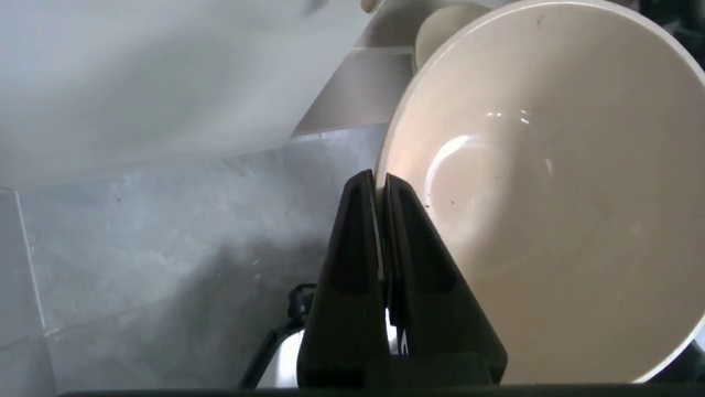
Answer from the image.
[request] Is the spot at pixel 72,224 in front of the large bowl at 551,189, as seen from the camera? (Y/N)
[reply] N
